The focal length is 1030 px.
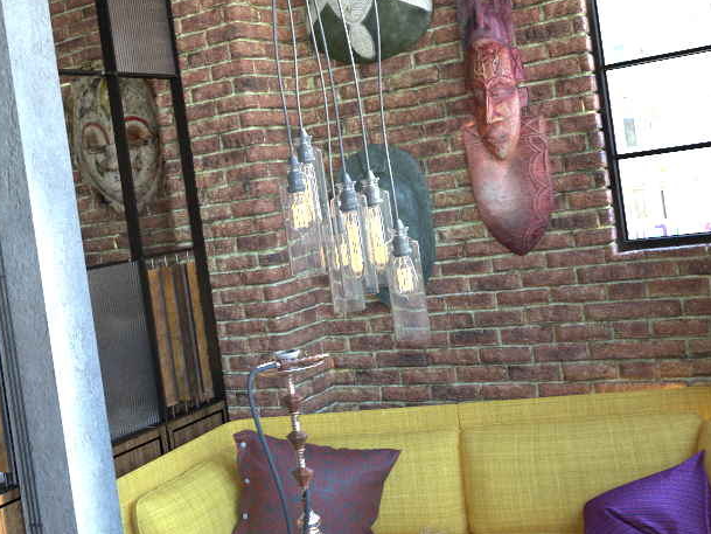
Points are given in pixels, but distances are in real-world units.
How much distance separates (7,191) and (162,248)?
1.66 meters

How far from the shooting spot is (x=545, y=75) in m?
3.68

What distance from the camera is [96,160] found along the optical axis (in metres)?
4.49

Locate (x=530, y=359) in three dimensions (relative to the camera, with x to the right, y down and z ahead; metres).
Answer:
(0.61, 0.33, 3.84)

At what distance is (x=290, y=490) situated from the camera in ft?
11.0

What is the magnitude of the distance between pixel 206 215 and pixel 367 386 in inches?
36.7

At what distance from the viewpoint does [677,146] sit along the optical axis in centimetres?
362

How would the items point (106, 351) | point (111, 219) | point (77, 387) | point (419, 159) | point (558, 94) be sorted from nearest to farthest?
point (77, 387) → point (106, 351) → point (558, 94) → point (419, 159) → point (111, 219)

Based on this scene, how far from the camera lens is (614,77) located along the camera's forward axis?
371 cm

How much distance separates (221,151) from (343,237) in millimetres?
1732

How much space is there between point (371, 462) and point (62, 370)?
3.69ft

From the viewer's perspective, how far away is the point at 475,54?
11.9ft

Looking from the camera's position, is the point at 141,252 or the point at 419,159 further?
the point at 419,159

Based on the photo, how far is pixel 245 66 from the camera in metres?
3.78

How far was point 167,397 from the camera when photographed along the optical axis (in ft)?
12.1

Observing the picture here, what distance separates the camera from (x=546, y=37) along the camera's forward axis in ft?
12.0

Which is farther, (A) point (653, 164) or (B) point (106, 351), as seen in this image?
(A) point (653, 164)

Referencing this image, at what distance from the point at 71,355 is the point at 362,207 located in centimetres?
112

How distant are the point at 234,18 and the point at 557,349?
1.67 meters

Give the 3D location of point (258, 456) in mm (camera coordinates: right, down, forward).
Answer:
(-320, 627, 3428)

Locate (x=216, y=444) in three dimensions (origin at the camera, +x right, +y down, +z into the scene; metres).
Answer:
(-0.50, 0.65, 3.74)

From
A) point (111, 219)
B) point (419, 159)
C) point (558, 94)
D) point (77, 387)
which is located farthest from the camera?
point (111, 219)

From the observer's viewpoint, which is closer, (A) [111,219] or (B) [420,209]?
(B) [420,209]
